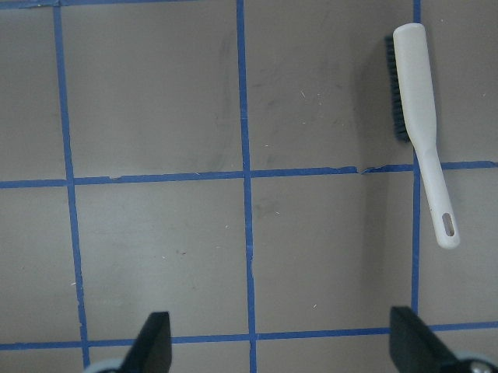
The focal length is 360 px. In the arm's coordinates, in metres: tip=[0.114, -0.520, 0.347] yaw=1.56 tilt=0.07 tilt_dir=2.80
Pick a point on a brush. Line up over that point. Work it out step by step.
Brush: at (414, 108)
Spot straight below the gripper: (256, 218)
Gap right in the image ≈ 0.197 m
Gap up in the image ≈ 0.138 m
Image right, in the arm's axes = (cos(yaw), sin(yaw)) = (cos(1.56), sin(1.56)) = (0.011, 1.000)
Image up, in the arm's axes = (-sin(yaw), cos(yaw)) = (-1.000, 0.011)
Move = gap right * image right + gap up * image up = 0.197 * (0.011, 1.000) + 0.138 * (-1.000, 0.011) = (-0.136, 0.199) m
Goal = tip + move = (0.114, -0.520) + (-0.136, 0.199) = (-0.022, -0.321) m
Length of the move = sqrt((-0.136)^2 + 0.199^2) = 0.241 m
Lined up before moving (within 0.02 m)? 0.241 >= 0.02, so no
